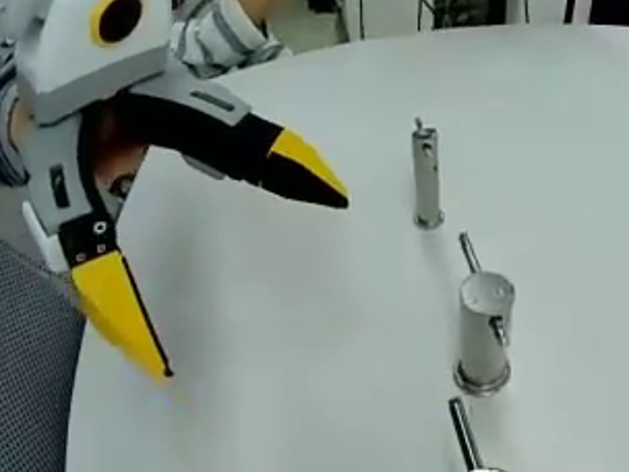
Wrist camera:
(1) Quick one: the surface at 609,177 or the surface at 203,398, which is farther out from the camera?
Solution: the surface at 609,177
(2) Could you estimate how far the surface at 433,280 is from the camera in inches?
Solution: 9.0in
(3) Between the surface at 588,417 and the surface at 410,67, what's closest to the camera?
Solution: the surface at 588,417
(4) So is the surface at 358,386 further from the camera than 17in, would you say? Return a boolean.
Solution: false
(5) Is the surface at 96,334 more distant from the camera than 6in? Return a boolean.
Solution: true
